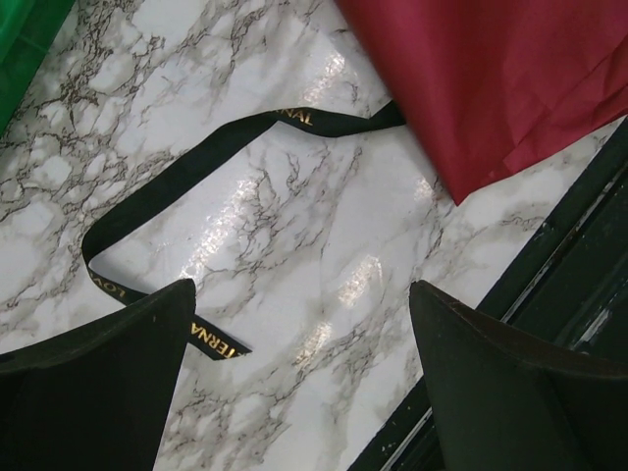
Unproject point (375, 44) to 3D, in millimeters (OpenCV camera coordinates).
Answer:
(44, -146, 286)

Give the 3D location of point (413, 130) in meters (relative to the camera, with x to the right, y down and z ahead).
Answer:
(0.078, -0.088, 0.307)

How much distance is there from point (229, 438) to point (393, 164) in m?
0.284

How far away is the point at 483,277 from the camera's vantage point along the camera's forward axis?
13.60 inches

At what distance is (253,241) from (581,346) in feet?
1.048

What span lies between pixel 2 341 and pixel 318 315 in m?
0.268

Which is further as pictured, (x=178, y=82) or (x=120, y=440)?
(x=178, y=82)

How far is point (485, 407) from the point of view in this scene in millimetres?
85

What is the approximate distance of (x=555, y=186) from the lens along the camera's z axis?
341 mm

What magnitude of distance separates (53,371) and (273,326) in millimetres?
271

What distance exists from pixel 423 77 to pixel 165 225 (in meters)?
0.235

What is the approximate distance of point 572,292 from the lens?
0.353 m

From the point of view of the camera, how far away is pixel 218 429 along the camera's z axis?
0.343m

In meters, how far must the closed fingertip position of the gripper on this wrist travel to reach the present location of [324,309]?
0.194

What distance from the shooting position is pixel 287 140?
0.319 m

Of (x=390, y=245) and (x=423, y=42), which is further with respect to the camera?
(x=390, y=245)

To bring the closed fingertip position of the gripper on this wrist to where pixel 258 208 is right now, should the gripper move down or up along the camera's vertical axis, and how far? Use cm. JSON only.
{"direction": "up", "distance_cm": 4.5}

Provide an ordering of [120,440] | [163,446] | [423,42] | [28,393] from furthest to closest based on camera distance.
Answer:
[163,446] > [423,42] > [120,440] > [28,393]

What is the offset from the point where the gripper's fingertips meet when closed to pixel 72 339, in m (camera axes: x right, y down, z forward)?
(-0.050, 0.004, -0.061)

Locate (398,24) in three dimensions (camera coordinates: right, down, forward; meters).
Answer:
(0.059, -0.155, 0.273)

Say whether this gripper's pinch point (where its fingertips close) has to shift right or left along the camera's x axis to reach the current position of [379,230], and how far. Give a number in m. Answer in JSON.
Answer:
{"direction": "right", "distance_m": 0.061}

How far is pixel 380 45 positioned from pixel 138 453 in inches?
11.31

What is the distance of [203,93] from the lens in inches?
12.22

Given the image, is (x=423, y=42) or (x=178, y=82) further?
(x=178, y=82)

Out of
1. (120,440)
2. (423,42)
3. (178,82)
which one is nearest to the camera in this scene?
(120,440)

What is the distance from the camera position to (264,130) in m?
0.316

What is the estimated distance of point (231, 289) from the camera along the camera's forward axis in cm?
33.0
